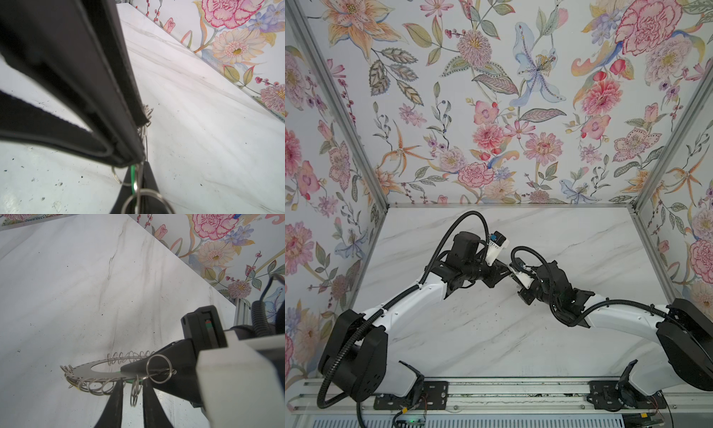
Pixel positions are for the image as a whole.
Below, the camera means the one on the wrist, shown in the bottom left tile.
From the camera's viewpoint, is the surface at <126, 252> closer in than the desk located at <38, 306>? No.
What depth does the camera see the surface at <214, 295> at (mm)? 539mm.
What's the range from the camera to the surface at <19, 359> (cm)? 19.7cm.
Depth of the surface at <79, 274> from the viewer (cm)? 31.7cm.
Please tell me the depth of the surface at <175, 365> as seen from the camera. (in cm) 11.2cm.
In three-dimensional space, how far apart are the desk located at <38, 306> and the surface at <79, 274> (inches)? 5.1in.
